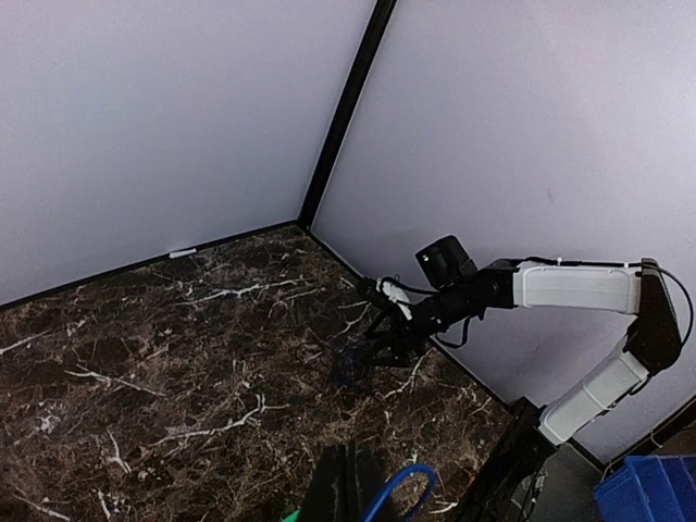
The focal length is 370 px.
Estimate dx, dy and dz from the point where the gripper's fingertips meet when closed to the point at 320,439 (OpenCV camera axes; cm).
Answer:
(-3.1, 21.8, 43.8)

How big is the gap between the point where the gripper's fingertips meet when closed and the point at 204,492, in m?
0.439

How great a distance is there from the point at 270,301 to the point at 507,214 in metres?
0.499

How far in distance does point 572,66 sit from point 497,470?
726 millimetres

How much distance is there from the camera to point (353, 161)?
90.2cm

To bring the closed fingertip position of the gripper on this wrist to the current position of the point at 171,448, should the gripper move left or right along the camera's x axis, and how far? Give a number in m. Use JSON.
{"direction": "left", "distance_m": 0.234}

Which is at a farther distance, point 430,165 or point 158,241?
point 430,165

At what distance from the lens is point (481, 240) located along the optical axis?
732 millimetres

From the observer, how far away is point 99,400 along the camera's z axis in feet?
1.454

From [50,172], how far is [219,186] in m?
0.358

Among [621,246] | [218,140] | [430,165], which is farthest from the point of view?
[430,165]

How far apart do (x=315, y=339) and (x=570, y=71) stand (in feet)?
2.249

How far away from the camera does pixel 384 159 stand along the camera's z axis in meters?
0.841

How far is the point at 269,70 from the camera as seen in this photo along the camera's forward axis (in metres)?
0.647

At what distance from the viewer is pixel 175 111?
56.4 cm

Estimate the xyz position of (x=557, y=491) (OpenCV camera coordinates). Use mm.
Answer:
(426, 445, 547)

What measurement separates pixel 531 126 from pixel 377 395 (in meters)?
0.566

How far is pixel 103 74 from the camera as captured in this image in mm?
428

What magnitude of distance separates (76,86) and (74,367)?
1.381 ft

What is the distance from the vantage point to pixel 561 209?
0.601 metres

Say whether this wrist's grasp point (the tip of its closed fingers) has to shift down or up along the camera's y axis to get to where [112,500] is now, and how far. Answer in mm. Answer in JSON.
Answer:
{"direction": "down", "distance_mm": 248}

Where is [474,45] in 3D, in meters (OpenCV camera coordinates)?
(0.267, -0.428, 0.617)

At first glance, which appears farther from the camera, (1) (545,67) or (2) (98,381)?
(1) (545,67)

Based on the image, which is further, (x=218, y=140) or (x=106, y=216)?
(x=218, y=140)

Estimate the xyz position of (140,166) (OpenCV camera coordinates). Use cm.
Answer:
(-34.8, -16.8, 57.9)

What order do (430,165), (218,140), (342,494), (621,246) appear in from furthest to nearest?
(430,165) > (218,140) > (621,246) > (342,494)

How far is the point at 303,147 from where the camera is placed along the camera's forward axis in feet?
2.850
